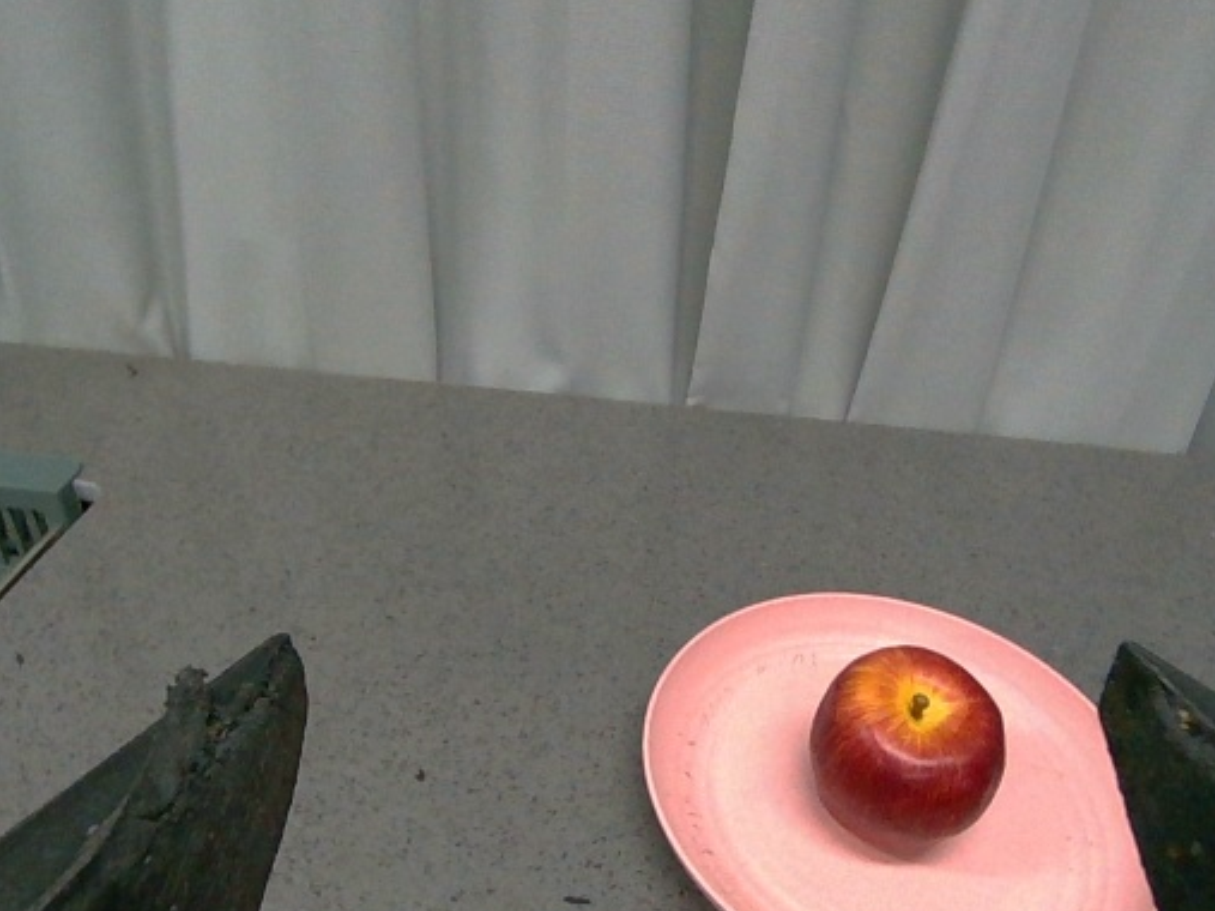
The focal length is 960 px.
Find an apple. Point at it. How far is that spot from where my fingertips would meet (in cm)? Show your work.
Where the fingertips would meet: at (704, 670), depth ≈ 10.2 cm
Apple: at (909, 756), depth ≈ 37.7 cm
Forward = object depth - fingertip depth = 37.7 - 10.2 = 27.5 cm
Right of the fingertips ≈ 10.9 cm
Down from the fingertips ≈ 8.4 cm
Total distance = √(forward² + right² + down²) = √(27.5² + 10.9² + 8.4²) = 30.8 cm
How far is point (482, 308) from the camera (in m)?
0.74
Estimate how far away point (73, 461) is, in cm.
63.8
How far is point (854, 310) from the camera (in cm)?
70.5
